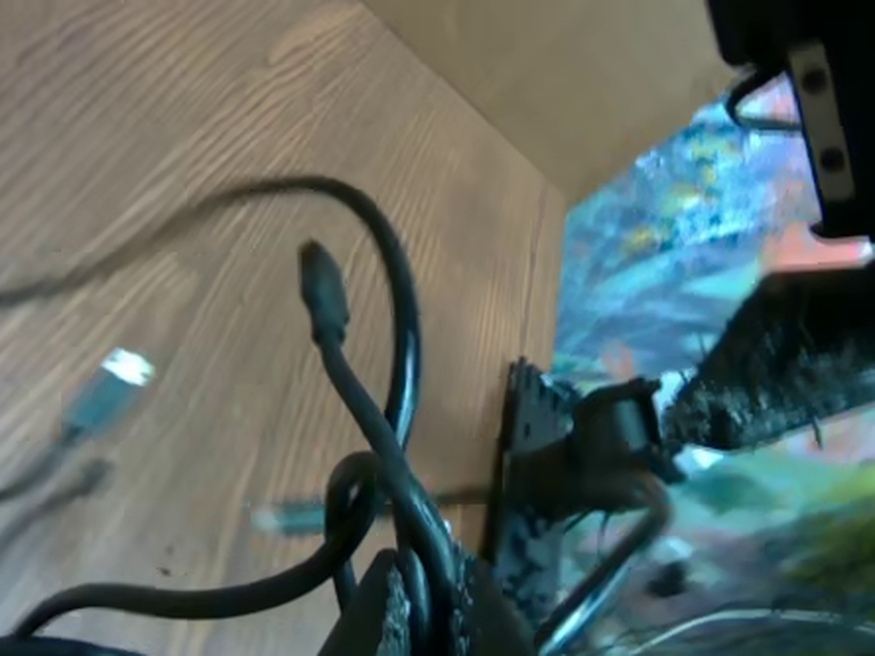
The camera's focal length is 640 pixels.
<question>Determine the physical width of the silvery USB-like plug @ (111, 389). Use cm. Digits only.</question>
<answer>2.8</answer>
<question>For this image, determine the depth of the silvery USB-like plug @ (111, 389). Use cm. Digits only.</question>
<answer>39.0</answer>
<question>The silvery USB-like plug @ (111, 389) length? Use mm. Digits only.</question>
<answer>63</answer>
